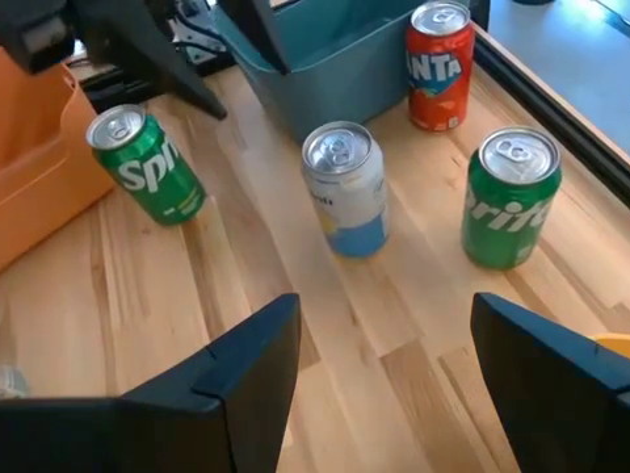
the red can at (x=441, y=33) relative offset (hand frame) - 0.069 m to the right, 0.093 m up and 0.326 m forward.
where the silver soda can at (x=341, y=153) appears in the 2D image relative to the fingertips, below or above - Above.
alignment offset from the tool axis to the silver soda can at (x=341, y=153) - 0.019 m to the left and 0.001 m up.
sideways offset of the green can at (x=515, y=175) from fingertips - 0.100 m to the right.
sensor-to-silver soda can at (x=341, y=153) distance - 0.323 m.
